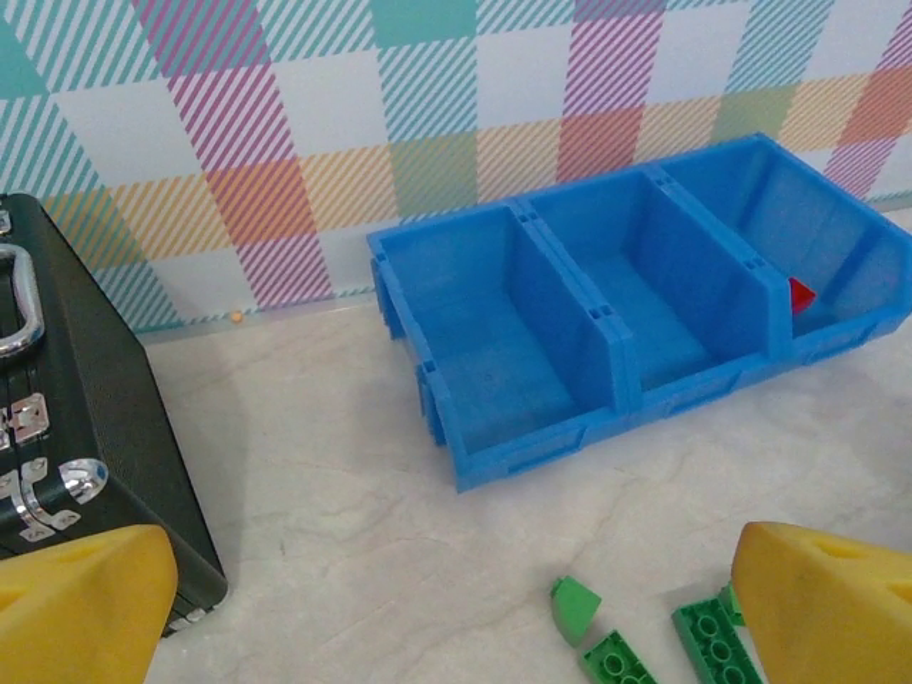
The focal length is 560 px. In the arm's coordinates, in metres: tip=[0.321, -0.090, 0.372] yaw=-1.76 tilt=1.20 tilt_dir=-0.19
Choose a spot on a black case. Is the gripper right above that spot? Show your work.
Black case: at (86, 428)
Where the gripper would land: below the picture
Offset right in the picture: about -0.191 m
Offset up in the picture: about 0.127 m
Picture right, in the arm's axes = (cos(yaw), sin(yaw)) = (cos(-1.76), sin(-1.76)) = (-0.188, -0.982)
Picture up, in the arm's axes = (-sin(yaw), cos(yaw)) = (0.982, -0.188)
Move = offset right * picture right + offset up * picture up = -0.191 * (-0.188, -0.982) + 0.127 * (0.982, -0.188) = (0.161, 0.164) m
Target = tip + move = (0.321, -0.090) + (0.161, 0.164) = (0.482, 0.074) m
Length of the move = sqrt(0.161^2 + 0.164^2) = 0.230 m
Lined up (within 0.02 m)? 0.230 >= 0.02, so no
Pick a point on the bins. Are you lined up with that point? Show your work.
Bins: at (613, 356)
Where the gripper would land: below the picture
Offset right in the picture: about 0.125 m
Offset up in the picture: about 0.254 m
Picture right, in the arm's axes = (cos(yaw), sin(yaw)) = (cos(-1.76), sin(-1.76)) = (-0.188, -0.982)
Picture up, in the arm's axes = (-sin(yaw), cos(yaw)) = (0.982, -0.188)
Move = offset right * picture right + offset up * picture up = 0.125 * (-0.188, -0.982) + 0.254 * (0.982, -0.188) = (0.226, -0.171) m
Target = tip + move = (0.321, -0.090) + (0.226, -0.171) = (0.547, -0.261) m
Length of the move = sqrt(0.226^2 + (-0.171)^2) = 0.283 m
Lined up (within 0.02 m)? 0.283 >= 0.02, so no
